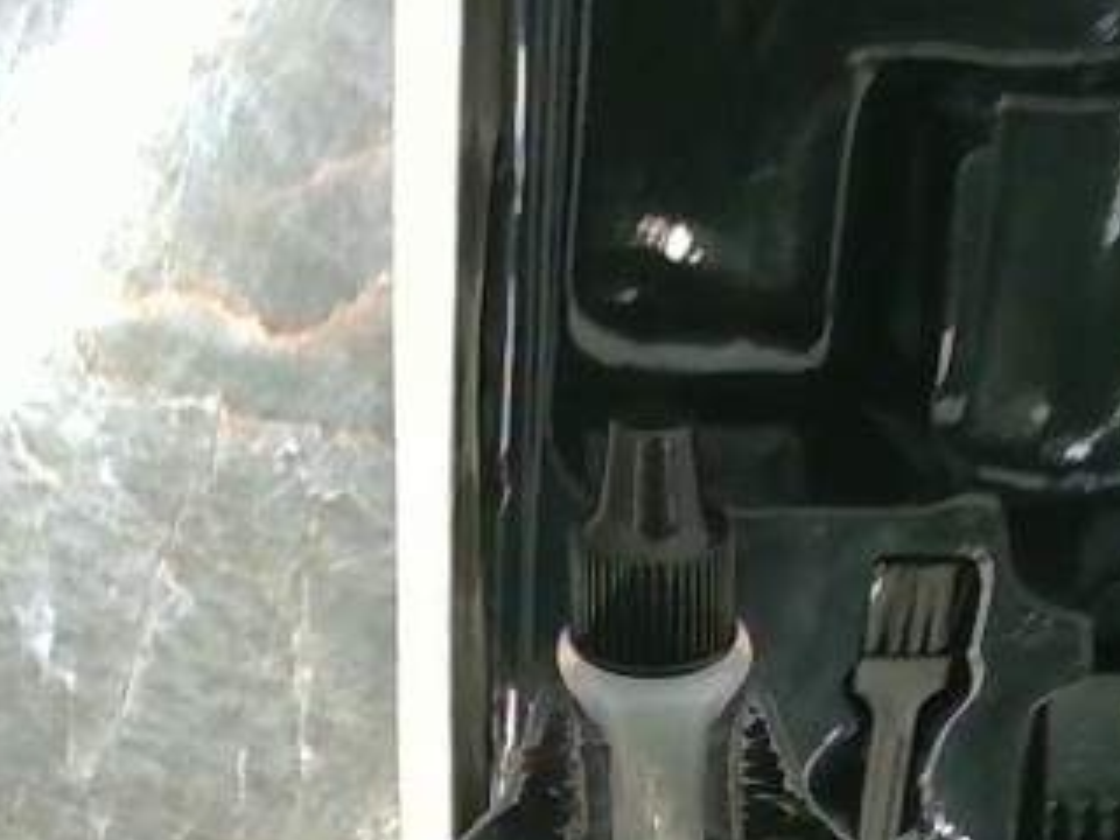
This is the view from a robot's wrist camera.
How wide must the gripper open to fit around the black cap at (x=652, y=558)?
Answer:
1.5 cm.
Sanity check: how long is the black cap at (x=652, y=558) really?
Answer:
2.3 cm.
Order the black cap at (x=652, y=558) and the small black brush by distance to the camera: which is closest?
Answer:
The black cap.
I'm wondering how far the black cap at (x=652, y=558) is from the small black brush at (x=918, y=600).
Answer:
5.6 cm.
